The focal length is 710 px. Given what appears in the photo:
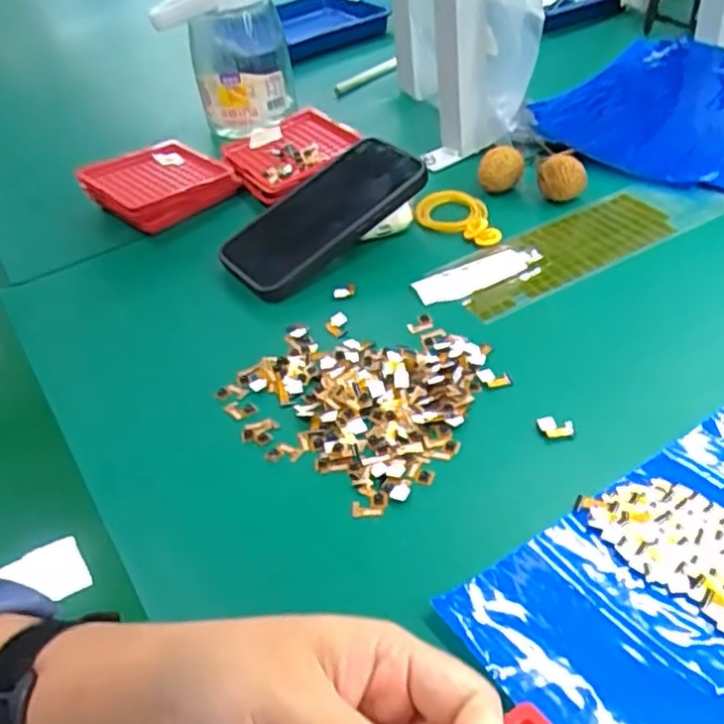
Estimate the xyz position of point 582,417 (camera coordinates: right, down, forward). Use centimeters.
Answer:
(12.3, 3.1, 39.4)

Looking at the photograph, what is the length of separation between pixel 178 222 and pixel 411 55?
0.286 meters

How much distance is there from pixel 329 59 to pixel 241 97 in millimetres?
227

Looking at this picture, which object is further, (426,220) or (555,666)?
(426,220)

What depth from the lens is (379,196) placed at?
20.62 inches

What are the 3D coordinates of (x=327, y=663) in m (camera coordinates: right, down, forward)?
(-0.011, 0.095, 0.218)

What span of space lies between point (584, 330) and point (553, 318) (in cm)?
2.2

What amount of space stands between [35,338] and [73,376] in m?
0.057

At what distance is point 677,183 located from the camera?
564mm

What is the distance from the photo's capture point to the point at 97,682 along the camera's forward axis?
246mm

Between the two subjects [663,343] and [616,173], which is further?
[616,173]

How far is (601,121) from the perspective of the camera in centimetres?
65.1

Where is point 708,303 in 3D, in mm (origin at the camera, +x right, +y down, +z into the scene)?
(222, -37, 458)

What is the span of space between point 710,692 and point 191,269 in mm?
433

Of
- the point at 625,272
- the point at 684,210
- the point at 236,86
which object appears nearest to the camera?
the point at 625,272

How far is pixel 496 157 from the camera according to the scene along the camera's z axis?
0.570 metres

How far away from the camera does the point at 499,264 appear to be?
0.512 m

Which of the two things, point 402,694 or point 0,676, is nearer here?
point 402,694

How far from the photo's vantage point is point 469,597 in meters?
0.313

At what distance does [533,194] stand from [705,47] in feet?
1.069

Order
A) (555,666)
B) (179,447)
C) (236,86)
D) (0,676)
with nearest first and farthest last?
(0,676)
(555,666)
(179,447)
(236,86)

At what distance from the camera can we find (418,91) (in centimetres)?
72.7

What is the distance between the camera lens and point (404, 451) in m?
0.383
